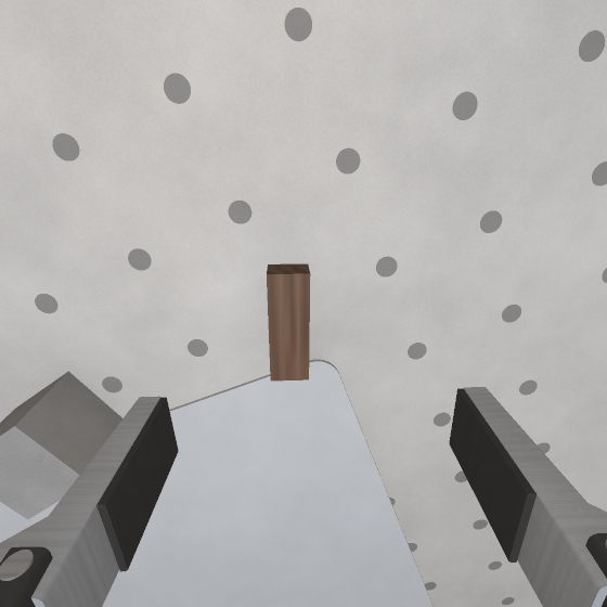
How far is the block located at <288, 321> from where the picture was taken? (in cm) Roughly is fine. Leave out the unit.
16
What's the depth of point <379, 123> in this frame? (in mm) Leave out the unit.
148
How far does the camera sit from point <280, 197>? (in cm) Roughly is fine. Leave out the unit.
16
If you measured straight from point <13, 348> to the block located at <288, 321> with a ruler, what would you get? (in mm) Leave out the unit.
141
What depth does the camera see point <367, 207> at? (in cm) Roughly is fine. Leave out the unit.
16
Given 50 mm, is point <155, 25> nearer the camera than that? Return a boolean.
False
